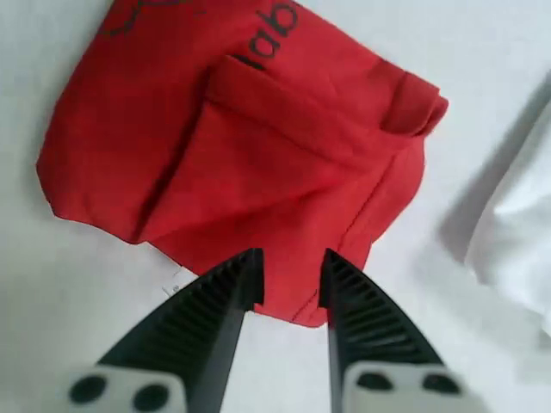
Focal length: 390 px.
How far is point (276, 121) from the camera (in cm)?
17.8
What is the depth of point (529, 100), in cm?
22.6
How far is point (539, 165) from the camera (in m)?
0.212
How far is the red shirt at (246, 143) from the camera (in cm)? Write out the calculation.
Physical span ≈ 17.3 cm
Edge pixels: (79, 63), (397, 215)
Apparent span = sqrt((397 - 79)^2 + (215 - 63)^2) = 352 px
Distance = focal length * physical span / apparent span = 390 * 17.3 / 352 = 19.2 cm
